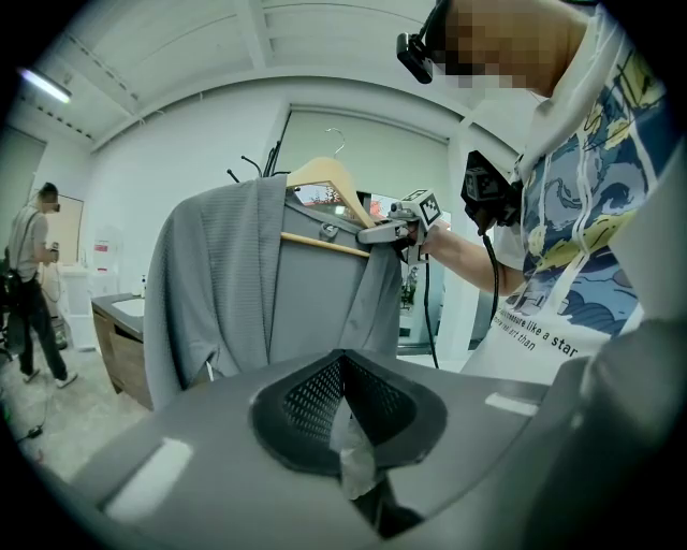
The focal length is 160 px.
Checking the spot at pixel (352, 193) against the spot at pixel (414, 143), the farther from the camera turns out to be the spot at pixel (414, 143).
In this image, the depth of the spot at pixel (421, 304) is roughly 1461 mm.
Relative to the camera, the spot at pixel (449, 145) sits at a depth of 1190 mm.
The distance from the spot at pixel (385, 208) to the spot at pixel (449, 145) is 1030 mm.
